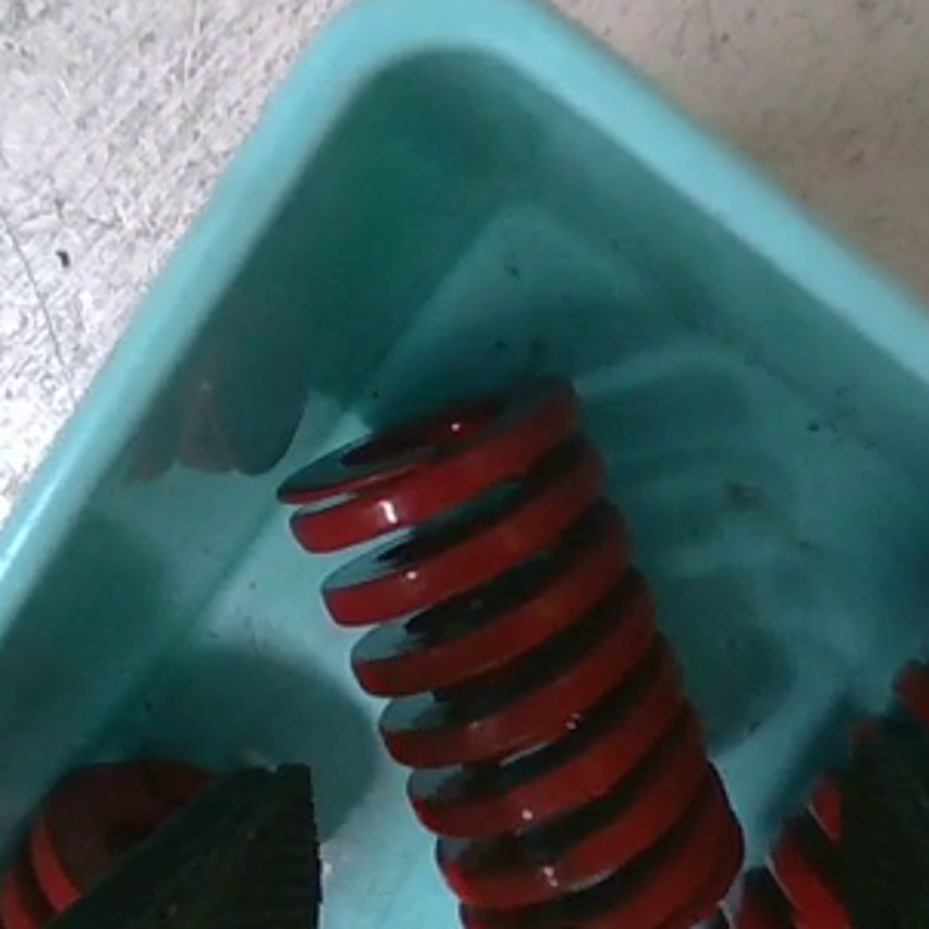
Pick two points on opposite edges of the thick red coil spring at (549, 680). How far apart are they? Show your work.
Actual size: about 2.8 cm
Edges: (384, 743), (663, 637)
Apparent size = sqrt((663 - 384)^2 + (743 - 637)^2) = 298 px
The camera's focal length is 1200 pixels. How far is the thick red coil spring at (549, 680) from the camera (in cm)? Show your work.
Distance from the camera = focal length * actual size / apparent size = 1200 * 2.8 / 298 = 11.3 cm
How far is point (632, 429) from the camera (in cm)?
12.8
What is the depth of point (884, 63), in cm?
12.2
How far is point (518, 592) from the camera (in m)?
0.105
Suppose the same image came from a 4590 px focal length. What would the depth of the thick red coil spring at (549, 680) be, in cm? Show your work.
Distance from the camera = focal length * actual size / apparent size = 4590 * 2.8 / 298 = 43.1 cm
